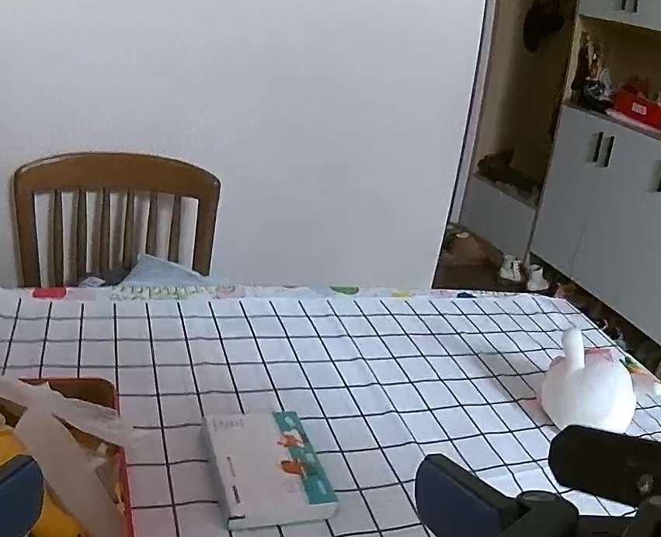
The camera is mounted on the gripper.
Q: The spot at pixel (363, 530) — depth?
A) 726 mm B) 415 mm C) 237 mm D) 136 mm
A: B) 415 mm
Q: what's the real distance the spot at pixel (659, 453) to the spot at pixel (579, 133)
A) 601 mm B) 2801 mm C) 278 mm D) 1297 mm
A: B) 2801 mm
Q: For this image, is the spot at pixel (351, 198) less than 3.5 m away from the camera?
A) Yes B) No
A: A) Yes
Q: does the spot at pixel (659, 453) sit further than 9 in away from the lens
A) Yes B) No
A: B) No
